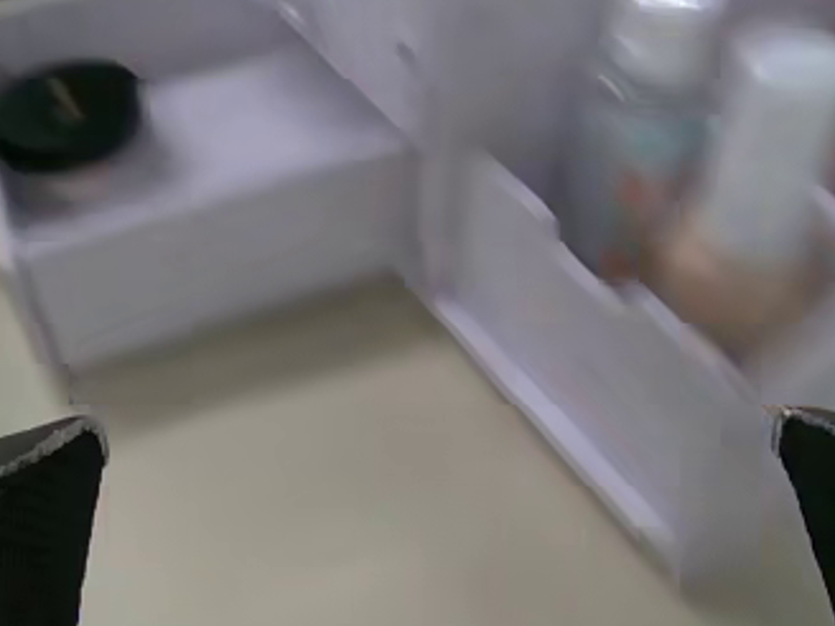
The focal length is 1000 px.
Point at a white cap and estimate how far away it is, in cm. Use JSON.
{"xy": [792, 95], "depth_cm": 19.9}
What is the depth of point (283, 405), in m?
0.29
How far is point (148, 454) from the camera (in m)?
0.28
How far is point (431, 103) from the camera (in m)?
0.26
